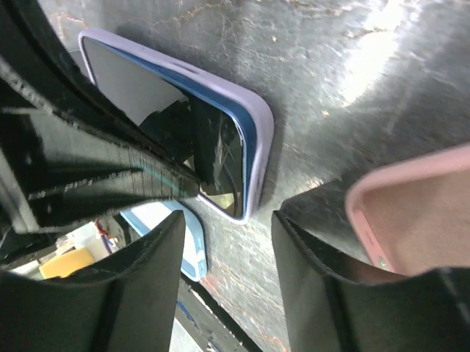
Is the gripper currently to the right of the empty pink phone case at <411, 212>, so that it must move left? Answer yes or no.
No.
